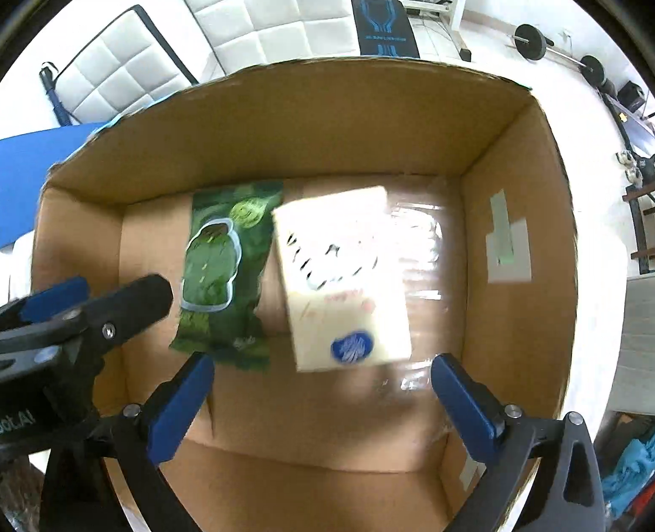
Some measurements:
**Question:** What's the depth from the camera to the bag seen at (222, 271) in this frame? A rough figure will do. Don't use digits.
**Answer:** One hundred sixty-one millimetres.

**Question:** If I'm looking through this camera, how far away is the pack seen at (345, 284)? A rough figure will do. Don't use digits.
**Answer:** One hundred thirty-nine millimetres.

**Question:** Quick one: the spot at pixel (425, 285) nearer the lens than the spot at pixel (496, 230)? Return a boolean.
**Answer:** False

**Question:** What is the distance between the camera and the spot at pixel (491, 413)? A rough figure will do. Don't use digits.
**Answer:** Sixty-one millimetres.

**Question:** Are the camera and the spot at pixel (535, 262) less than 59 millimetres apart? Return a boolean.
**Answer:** False

